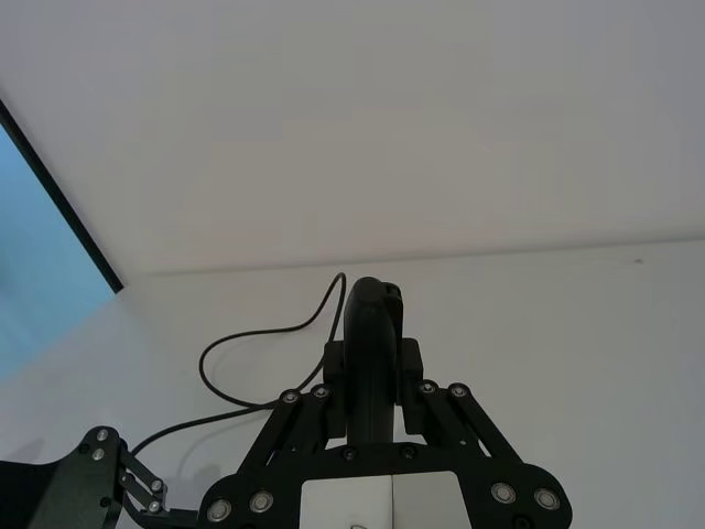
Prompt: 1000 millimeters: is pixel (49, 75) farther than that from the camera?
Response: No.

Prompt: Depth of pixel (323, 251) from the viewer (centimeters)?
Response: 66.6 centimeters.

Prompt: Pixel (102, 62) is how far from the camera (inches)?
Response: 22.6 inches.

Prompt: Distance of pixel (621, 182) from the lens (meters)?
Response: 0.484 meters.

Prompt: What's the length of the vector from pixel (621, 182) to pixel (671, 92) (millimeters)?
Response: 100 millimeters.

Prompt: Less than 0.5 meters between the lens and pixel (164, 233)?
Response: No.

